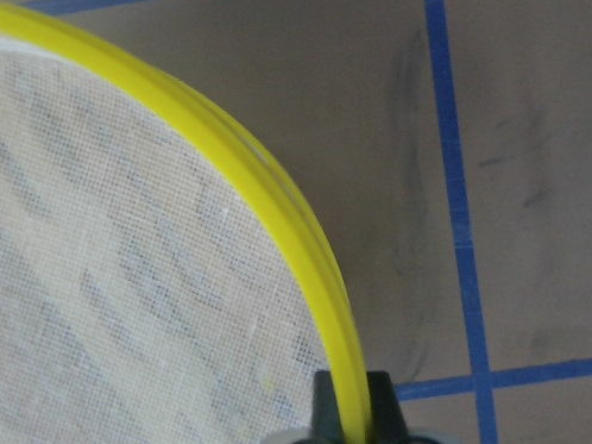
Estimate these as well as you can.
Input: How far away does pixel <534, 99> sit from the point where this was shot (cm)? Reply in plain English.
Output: Looking through the camera, pixel <534, 99> is about 27.1 centimeters away.
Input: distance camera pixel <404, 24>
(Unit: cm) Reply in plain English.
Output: The picture puts pixel <404, 24> at a depth of 26.9 centimeters.
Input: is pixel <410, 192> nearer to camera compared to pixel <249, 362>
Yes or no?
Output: no
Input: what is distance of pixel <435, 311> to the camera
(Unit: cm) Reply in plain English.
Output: The z-distance from the camera to pixel <435, 311> is 28.9 centimeters.
